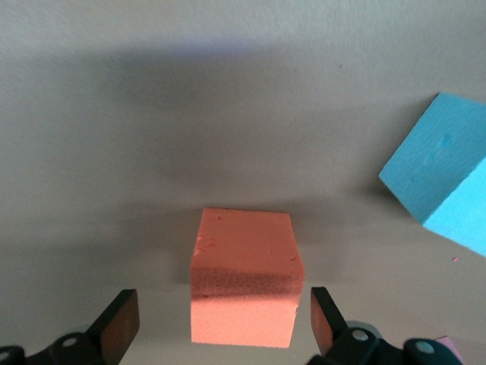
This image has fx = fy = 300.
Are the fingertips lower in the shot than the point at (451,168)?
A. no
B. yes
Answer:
B
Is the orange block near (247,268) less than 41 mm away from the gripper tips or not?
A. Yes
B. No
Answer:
A
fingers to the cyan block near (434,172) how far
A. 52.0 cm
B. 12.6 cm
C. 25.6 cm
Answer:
B
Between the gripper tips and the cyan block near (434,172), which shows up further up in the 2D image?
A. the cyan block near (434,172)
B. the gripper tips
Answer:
A
